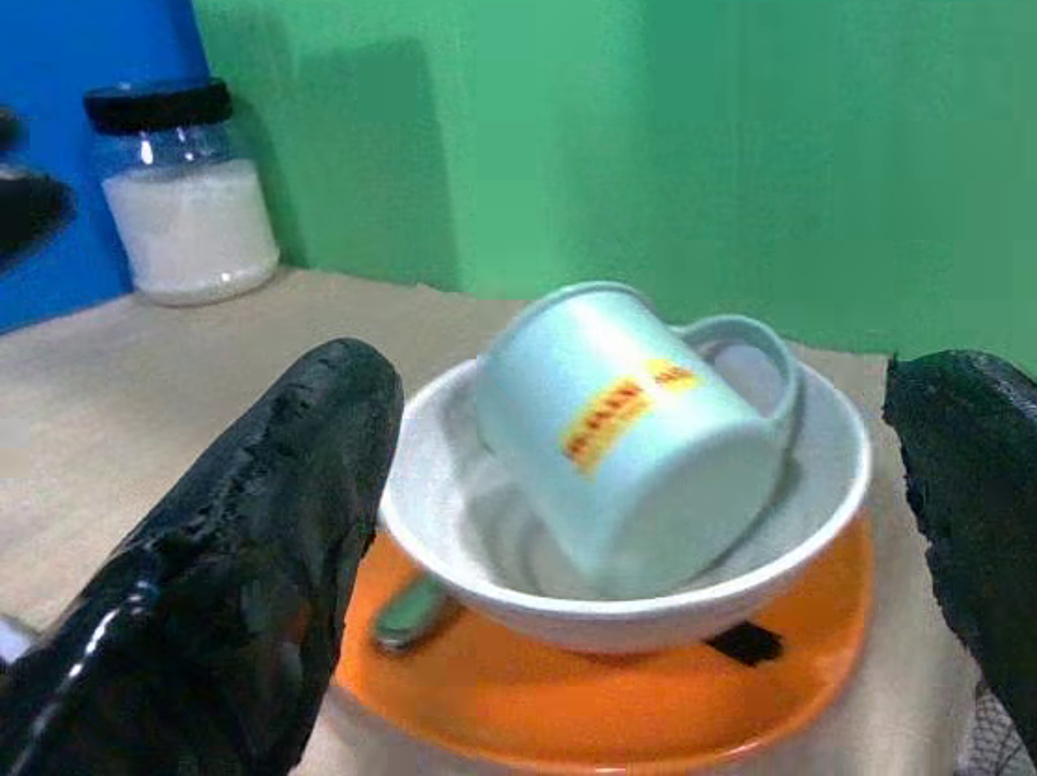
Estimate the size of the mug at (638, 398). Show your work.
Actual span ≈ 9.9 cm
Edge pixels: (561, 291), (738, 537)
Span in pixels = sqrt((738 - 561)^2 + (537 - 291)^2) = 303 px
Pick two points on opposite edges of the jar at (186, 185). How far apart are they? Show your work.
Actual span ≈ 10.6 cm
Edge pixels: (112, 210), (255, 162)
Span in pixels = sqrt((255 - 112)^2 + (210 - 162)^2) = 151 px
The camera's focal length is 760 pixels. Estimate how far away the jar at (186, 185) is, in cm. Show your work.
Distance = focal length * actual span / span in pixels = 760 * 10.6 / 151 = 53.4 cm
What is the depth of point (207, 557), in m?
0.061
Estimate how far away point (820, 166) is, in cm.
40.1
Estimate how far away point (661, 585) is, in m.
0.233
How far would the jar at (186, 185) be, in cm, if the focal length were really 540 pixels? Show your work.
Distance = focal length * actual span / span in pixels = 540 * 10.6 / 151 = 37.9 cm
